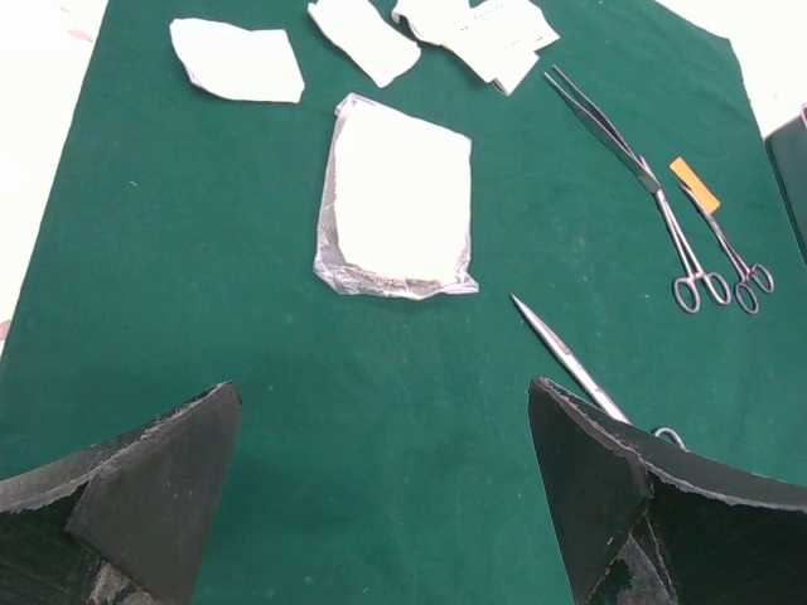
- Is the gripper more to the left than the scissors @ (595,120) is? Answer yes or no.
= Yes
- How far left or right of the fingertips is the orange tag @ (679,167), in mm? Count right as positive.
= 253
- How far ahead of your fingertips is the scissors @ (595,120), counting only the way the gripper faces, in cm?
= 29.9
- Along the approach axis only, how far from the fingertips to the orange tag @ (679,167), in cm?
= 30.6
